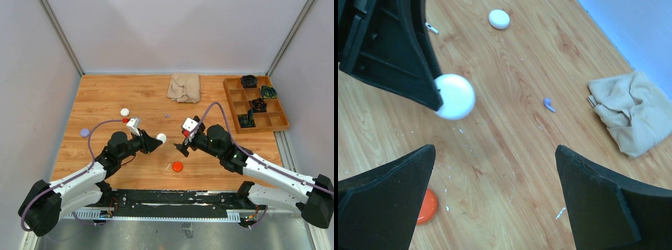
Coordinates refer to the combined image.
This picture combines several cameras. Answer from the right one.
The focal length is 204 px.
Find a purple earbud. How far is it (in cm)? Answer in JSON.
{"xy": [548, 104], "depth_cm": 42.0}
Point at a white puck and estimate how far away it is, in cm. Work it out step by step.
Location: (499, 18)
Edge pixels: (488, 19), (509, 19)
Size in the image = 509 - 488 = 21 px
Actual size ~ 4.9 cm
Distance = focal length * actual size / size in the image = 204 * 4.9 / 21 = 47.6 cm
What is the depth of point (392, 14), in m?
0.156
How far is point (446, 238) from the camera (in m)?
0.286
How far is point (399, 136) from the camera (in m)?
0.322
